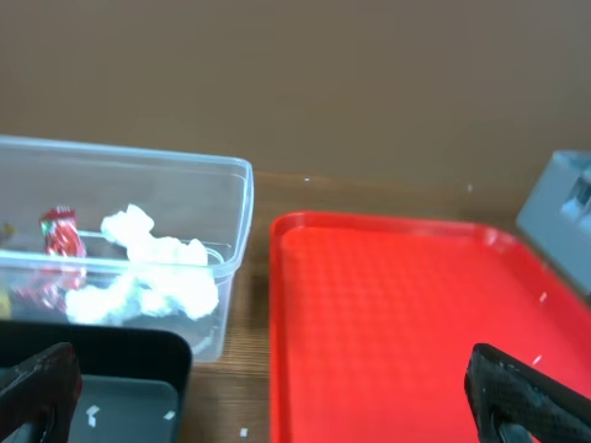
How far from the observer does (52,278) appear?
0.23 meters

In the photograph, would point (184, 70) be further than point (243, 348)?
Yes

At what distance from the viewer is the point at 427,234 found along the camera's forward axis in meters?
0.49

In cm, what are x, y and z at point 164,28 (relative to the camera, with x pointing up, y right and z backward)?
(25.4, -17.3, -51.8)

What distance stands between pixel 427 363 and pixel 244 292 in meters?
0.17

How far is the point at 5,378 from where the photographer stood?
71 mm

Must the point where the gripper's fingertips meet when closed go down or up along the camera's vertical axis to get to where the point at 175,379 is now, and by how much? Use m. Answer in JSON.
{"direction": "down", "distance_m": 0.074}

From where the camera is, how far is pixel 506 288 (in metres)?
0.42

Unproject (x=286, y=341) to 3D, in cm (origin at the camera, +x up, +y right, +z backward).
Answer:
(-9.7, -0.8, -32.1)

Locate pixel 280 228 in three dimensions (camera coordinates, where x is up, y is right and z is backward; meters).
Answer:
(-0.008, -0.018, -0.465)

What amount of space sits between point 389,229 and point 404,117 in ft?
0.66

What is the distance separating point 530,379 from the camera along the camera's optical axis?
7.6 cm

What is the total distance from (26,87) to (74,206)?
0.27 m

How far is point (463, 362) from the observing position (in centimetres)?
32.6

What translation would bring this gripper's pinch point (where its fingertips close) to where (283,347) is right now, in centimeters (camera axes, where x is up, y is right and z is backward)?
(-6.6, -0.4, -22.1)

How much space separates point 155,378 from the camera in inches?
10.66

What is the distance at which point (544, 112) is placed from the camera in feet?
1.99

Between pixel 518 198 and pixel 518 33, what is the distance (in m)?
0.24

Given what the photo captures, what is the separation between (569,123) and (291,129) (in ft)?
1.38

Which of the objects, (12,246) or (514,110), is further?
(514,110)

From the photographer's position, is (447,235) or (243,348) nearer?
(243,348)

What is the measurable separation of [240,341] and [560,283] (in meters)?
0.33

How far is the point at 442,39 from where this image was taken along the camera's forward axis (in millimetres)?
546

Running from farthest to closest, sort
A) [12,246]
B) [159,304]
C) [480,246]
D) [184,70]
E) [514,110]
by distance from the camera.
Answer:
[514,110] → [184,70] → [480,246] → [12,246] → [159,304]

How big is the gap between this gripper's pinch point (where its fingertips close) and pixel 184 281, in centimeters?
15.9

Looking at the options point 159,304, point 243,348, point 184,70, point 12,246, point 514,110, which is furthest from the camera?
point 514,110

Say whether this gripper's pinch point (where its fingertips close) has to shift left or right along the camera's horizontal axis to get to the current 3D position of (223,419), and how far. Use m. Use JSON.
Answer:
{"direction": "left", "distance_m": 0.042}
